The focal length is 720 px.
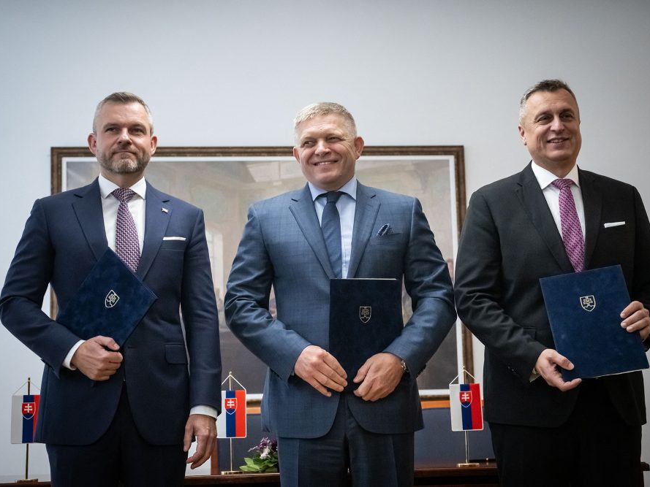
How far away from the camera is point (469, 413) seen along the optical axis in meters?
3.42

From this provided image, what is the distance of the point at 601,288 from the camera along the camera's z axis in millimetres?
2089

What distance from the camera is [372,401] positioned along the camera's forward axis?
2041 mm

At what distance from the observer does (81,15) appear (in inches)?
183

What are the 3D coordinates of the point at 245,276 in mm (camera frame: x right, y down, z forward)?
(-251, 103, 2265)

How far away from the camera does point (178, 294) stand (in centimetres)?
224

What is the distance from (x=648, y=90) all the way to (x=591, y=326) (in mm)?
3340

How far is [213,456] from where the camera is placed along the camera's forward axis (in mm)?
3680

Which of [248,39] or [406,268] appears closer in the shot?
[406,268]

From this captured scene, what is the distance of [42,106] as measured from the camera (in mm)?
4569

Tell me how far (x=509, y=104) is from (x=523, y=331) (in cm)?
292

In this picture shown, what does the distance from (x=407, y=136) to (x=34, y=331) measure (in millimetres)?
3090

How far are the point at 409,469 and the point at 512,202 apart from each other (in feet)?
2.99

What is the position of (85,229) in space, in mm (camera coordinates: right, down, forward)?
(-725, -42, 2180)

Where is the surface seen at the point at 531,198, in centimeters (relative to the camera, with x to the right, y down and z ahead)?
(67, -14, 233)

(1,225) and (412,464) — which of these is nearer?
(412,464)

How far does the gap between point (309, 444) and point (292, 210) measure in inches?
28.7

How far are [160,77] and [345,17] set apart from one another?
4.18 ft

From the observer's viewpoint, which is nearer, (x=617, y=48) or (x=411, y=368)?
(x=411, y=368)

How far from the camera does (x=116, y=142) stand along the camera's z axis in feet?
7.58

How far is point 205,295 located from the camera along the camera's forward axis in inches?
90.3
